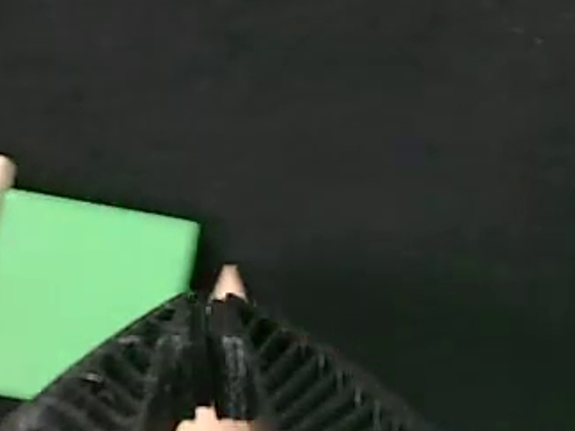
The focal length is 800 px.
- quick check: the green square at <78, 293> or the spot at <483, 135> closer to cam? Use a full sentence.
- For the green square at <78, 293> versus the spot at <483, 135>, closer to the camera is the green square at <78, 293>.
